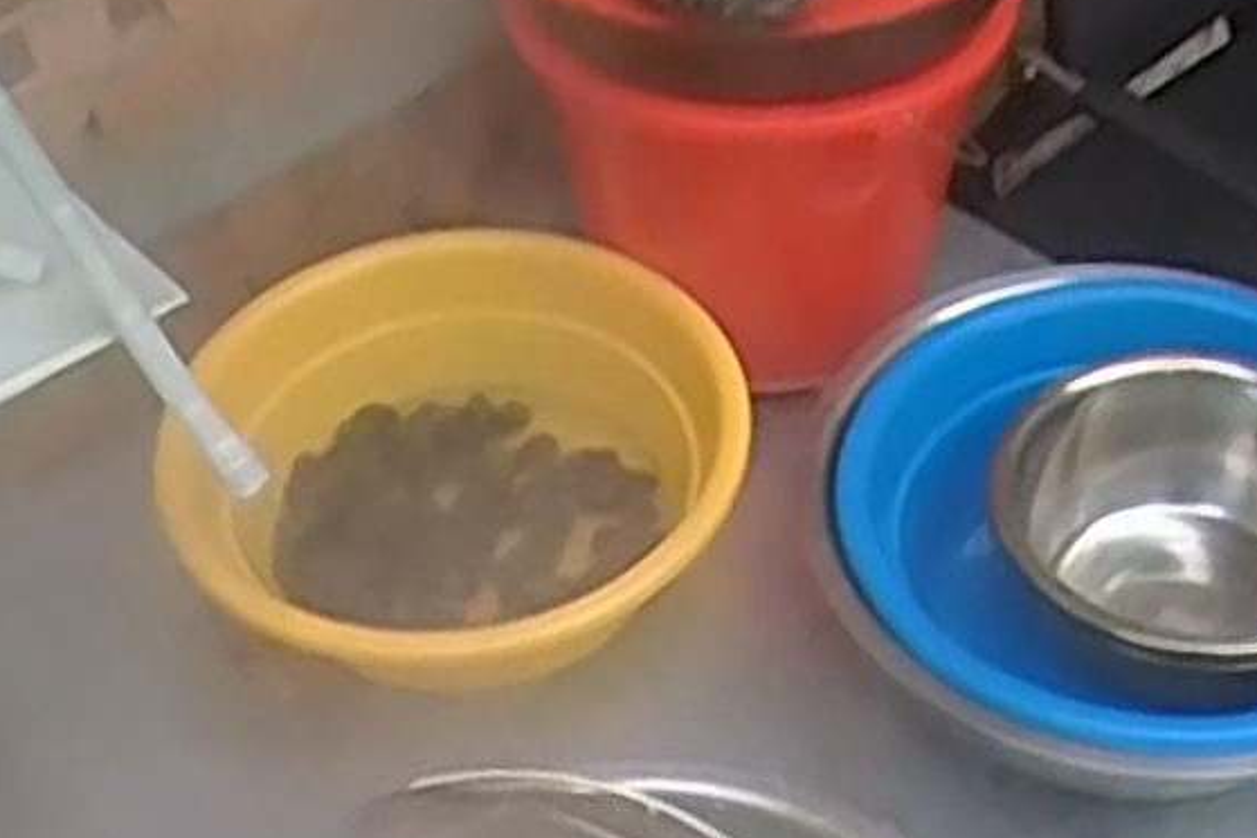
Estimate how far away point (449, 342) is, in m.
1.05
